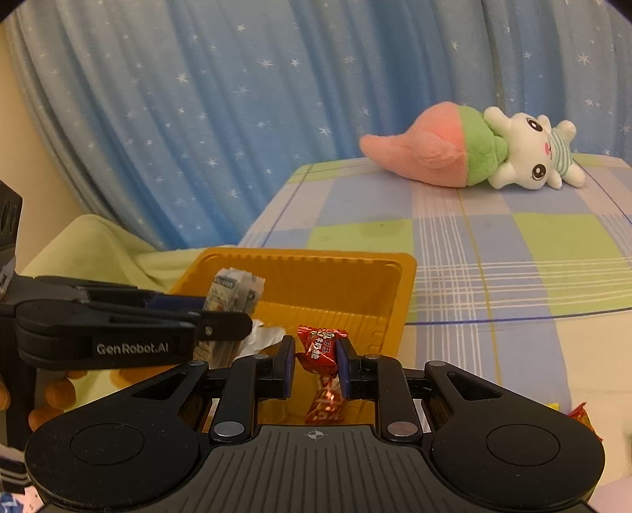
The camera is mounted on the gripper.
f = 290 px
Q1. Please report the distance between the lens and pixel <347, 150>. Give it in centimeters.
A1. It's about 66.6 cm away.

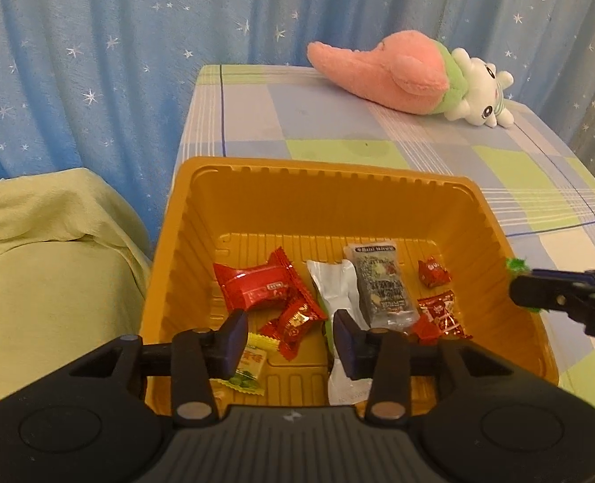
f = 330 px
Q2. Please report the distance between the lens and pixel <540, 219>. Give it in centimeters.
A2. It's about 37.4 cm away.

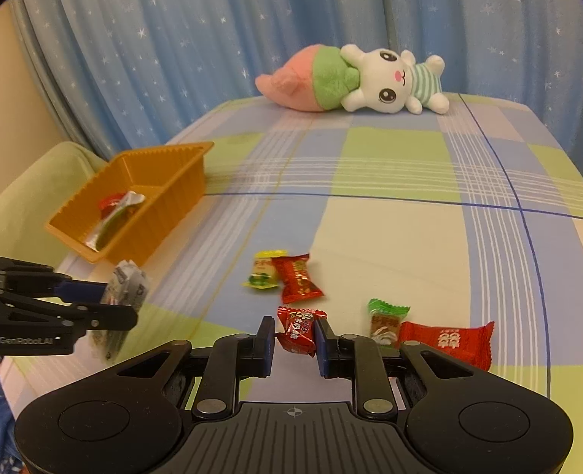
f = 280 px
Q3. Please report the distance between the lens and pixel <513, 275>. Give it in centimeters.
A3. It's about 19.1 cm away.

